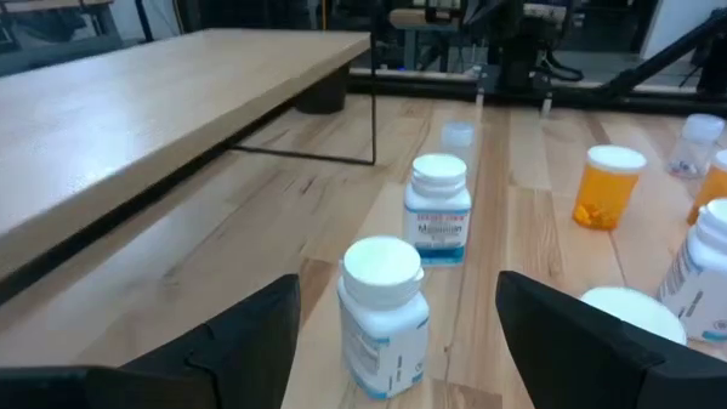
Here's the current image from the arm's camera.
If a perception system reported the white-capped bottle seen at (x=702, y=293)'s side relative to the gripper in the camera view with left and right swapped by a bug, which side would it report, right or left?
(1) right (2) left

(2)

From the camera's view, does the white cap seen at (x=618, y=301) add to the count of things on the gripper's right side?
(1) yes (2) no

(1)

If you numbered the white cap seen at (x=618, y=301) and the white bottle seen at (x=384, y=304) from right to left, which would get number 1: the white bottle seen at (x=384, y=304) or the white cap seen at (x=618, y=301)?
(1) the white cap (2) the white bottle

(1)

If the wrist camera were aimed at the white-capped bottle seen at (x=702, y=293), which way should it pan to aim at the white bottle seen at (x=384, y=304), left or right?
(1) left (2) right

(1)

